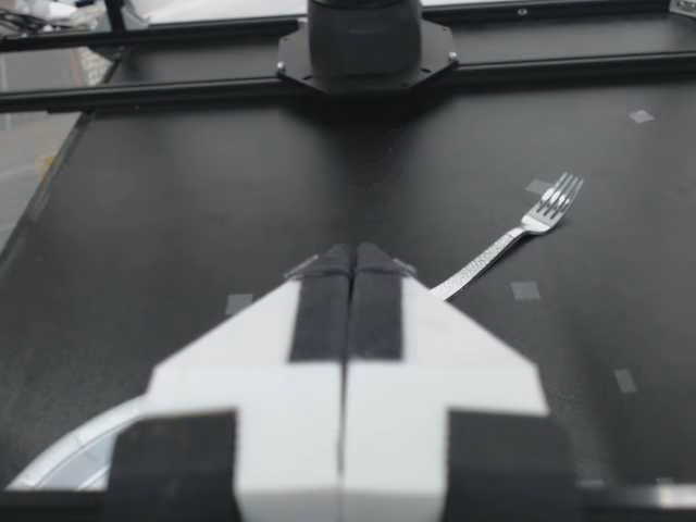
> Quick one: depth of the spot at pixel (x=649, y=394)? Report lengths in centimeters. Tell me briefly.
The range from the camera to the spot at pixel (x=649, y=394) is 44 centimeters.
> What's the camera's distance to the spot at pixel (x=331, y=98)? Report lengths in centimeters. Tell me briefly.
The spot at pixel (x=331, y=98) sits 77 centimeters from the camera.
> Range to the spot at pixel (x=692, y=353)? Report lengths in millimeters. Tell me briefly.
The spot at pixel (x=692, y=353) has a depth from the camera of 458 millimeters.
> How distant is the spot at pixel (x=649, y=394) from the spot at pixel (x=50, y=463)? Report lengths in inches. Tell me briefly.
The distance from the spot at pixel (x=50, y=463) to the spot at pixel (x=649, y=394) is 14 inches.
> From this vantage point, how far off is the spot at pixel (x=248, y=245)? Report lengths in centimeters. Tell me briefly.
Relative to the camera, the spot at pixel (x=248, y=245) sits at a depth of 58 centimeters.
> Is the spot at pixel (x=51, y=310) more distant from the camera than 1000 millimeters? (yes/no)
no
